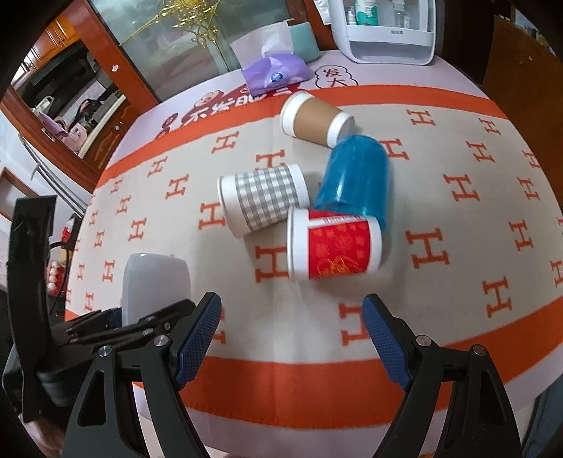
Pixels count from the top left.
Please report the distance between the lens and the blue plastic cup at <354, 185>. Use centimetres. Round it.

About 19 centimetres.

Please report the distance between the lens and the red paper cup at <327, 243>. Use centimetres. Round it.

About 17 centimetres.

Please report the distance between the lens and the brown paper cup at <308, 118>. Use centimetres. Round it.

About 26 centimetres.

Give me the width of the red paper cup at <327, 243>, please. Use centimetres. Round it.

6 centimetres or so.

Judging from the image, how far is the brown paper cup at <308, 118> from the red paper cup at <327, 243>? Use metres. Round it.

approx 0.19 metres

